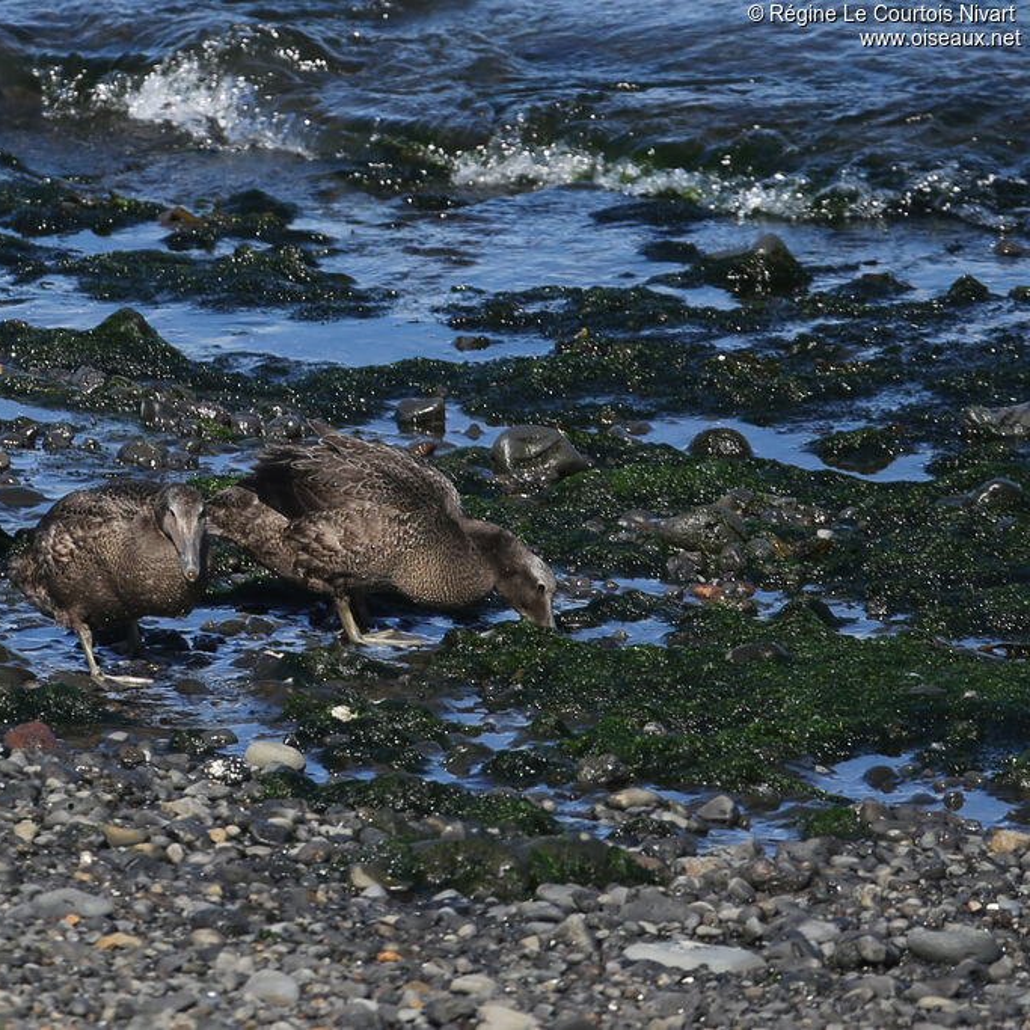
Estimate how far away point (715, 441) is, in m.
22.312
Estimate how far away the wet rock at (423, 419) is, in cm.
2342.2
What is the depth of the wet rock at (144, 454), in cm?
2210.9
